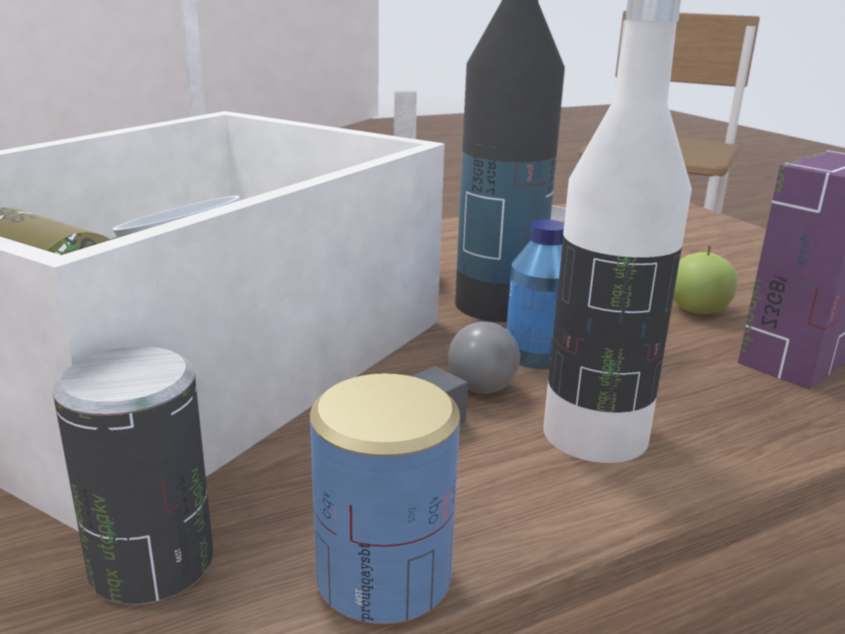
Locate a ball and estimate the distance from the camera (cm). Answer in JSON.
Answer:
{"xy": [484, 357], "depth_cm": 58.9}

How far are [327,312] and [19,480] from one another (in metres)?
0.23

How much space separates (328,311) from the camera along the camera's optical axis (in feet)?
1.93

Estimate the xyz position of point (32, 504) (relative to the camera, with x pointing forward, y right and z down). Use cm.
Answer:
(47.8, -23.9, 11.5)

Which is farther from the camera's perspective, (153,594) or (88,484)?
(153,594)

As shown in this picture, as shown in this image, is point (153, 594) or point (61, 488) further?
point (61, 488)

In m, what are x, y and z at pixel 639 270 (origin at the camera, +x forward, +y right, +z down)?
(0.480, 0.133, -0.029)

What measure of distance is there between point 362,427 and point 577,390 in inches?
8.14

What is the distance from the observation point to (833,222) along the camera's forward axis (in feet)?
1.95

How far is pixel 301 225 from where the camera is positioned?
0.54m

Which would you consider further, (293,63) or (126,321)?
(293,63)

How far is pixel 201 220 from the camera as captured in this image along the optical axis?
45.5 cm

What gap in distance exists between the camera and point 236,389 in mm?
517

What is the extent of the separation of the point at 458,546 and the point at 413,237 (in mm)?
296

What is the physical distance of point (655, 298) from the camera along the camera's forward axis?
1.614 feet

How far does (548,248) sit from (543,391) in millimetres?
116

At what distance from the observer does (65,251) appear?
484 mm

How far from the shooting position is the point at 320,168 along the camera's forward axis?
744 mm
